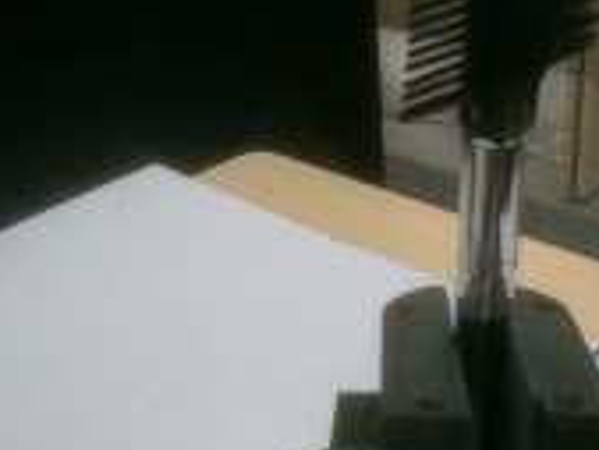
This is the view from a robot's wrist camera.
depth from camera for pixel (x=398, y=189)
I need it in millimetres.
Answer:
I'd estimate 2035 millimetres.
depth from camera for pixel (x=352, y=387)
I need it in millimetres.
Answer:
I'd estimate 363 millimetres.
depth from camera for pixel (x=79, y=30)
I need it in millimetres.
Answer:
I'd estimate 1094 millimetres.
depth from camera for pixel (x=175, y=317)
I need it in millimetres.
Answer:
I'd estimate 437 millimetres.
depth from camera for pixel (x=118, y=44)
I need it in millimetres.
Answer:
I'd estimate 1148 millimetres.
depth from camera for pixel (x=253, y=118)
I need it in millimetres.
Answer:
I'd estimate 1398 millimetres.
